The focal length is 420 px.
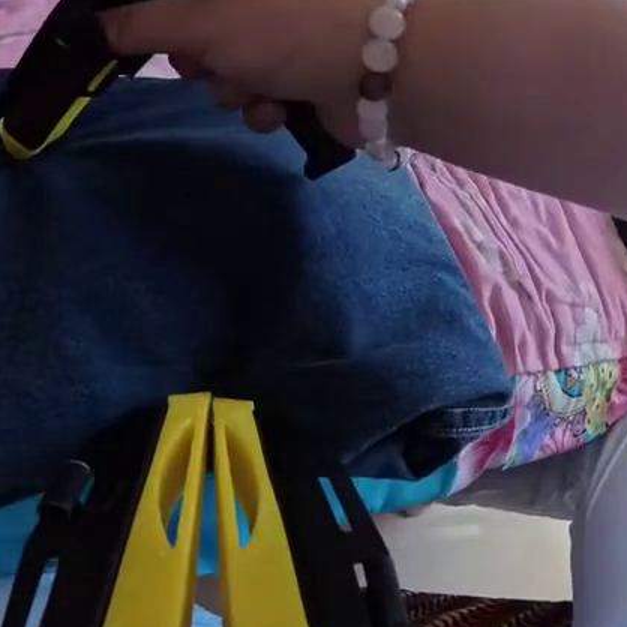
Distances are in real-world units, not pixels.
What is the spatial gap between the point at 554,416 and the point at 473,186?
0.906 feet

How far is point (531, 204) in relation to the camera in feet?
1.758

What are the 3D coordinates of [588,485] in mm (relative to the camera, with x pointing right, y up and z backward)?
(379, -203, -479)

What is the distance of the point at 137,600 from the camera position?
5.5 cm

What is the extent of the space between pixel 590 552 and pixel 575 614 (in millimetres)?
77

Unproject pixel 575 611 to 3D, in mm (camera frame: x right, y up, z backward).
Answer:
(297, -287, -333)

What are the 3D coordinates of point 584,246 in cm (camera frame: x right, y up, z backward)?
(39.7, 11.0, -56.6)

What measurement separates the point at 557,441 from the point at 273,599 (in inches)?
20.85

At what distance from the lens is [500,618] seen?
428 millimetres

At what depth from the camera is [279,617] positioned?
5.8 cm

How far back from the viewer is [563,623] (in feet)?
1.176

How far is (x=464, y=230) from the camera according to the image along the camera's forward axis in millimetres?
414

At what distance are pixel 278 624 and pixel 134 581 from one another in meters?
0.026

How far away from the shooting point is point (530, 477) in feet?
2.005

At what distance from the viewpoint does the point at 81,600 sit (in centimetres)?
5.2

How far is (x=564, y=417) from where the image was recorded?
0.475 meters
